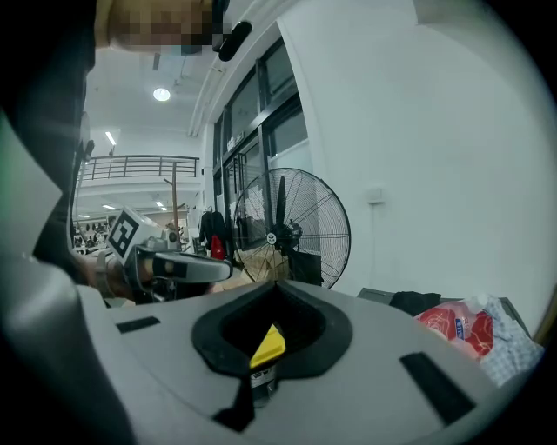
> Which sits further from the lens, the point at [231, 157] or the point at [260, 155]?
the point at [231, 157]
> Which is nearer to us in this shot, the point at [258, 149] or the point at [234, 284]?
the point at [234, 284]
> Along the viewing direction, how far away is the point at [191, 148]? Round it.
about 3.8 meters
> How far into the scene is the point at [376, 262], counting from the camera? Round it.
about 0.6 meters
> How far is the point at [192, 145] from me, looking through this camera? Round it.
about 3.9 meters
